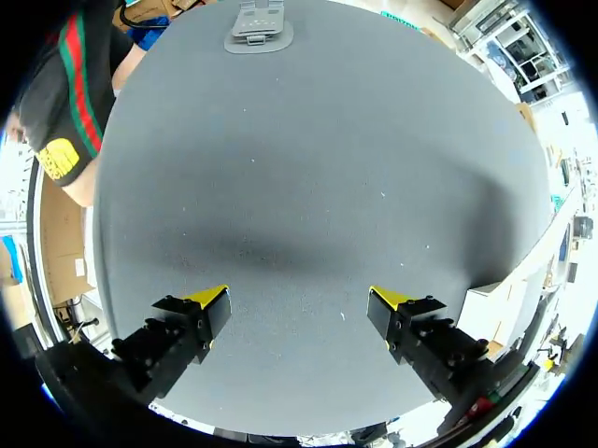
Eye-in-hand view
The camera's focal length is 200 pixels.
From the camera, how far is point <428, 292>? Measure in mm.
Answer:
about 170 mm
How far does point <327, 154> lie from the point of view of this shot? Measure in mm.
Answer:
about 161 mm
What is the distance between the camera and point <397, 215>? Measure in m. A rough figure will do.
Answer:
about 0.17 m
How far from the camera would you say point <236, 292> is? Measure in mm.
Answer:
about 153 mm
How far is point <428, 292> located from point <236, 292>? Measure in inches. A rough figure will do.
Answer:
about 8 in
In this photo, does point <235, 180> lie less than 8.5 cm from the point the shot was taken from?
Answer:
no
